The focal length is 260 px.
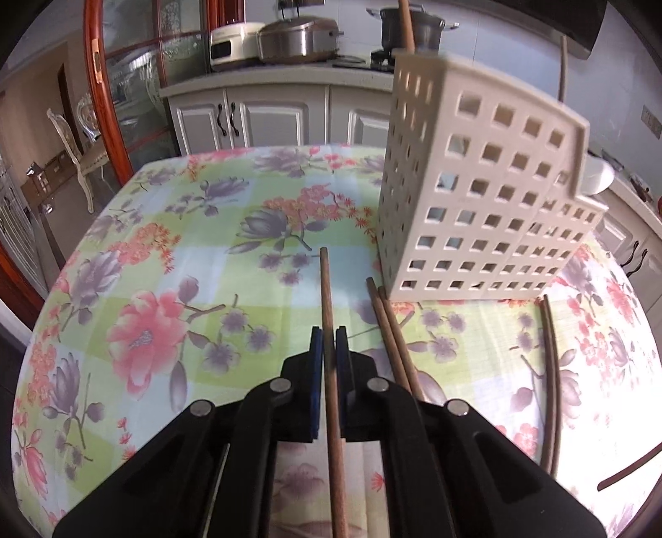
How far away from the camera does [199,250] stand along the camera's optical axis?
203 mm

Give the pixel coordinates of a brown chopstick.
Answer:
(330,373)

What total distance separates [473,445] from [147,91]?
4.806ft

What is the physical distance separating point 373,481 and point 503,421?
8.9cm

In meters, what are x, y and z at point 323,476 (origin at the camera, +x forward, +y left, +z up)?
(0.100, 0.004, -0.106)

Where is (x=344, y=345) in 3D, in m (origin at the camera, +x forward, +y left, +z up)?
(0.102, -0.006, -0.031)

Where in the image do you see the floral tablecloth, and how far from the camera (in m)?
[171, 264], 0.191 m

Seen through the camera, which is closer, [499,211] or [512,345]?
[499,211]

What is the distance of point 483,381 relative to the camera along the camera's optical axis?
0.133m

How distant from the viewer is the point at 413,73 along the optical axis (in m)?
0.091

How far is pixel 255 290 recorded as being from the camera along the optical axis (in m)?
0.177

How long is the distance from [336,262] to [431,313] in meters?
0.080

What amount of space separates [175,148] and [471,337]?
1.467m

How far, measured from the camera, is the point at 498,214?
11.0 cm

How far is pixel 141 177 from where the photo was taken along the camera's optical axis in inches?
12.10

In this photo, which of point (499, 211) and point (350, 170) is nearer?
point (499, 211)

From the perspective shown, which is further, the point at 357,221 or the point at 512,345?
the point at 357,221

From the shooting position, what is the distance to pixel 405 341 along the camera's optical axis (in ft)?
0.500

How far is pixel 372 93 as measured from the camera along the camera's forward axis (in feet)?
1.696

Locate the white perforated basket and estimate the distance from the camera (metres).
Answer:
[481, 214], 0.111 metres
